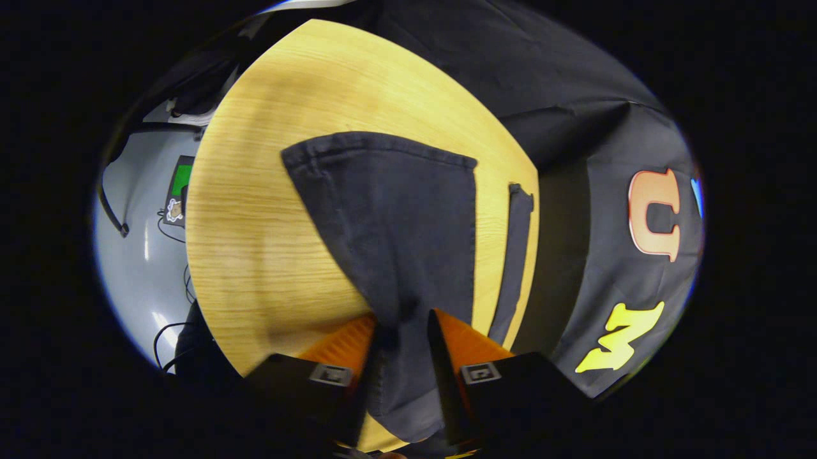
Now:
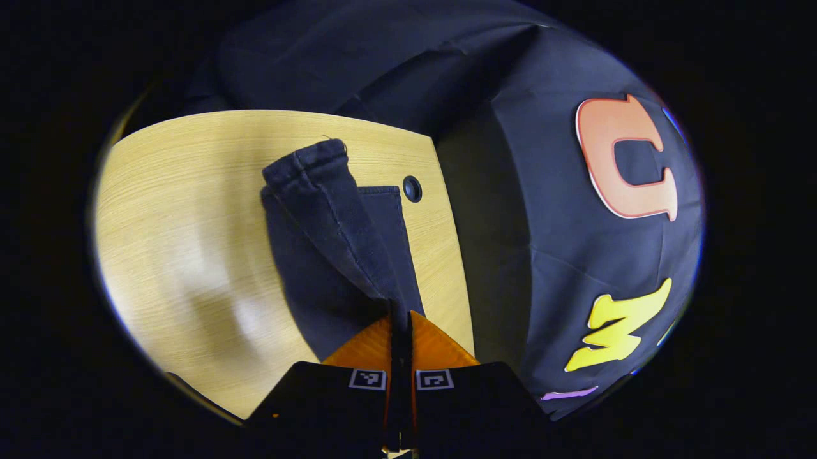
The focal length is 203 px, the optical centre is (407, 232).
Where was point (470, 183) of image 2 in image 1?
[559, 210]
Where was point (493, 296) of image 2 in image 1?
[550, 293]
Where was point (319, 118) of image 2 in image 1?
[510, 140]
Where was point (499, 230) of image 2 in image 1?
[570, 244]
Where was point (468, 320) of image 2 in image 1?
[524, 312]
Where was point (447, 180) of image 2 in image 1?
[542, 203]
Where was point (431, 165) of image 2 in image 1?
[536, 190]
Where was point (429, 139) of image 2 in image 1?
[536, 170]
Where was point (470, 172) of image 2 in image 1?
[561, 202]
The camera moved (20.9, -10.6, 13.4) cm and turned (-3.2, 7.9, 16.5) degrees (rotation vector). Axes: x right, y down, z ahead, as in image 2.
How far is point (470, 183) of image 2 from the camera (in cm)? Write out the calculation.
Same point in image 1: (559, 210)
Lens distortion: too large to triangulate
Depth by eye ≈ 39.4 cm
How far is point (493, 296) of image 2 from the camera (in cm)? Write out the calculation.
Same point in image 1: (550, 293)
Lens distortion: too large to triangulate
Depth by eye ≈ 41.4 cm
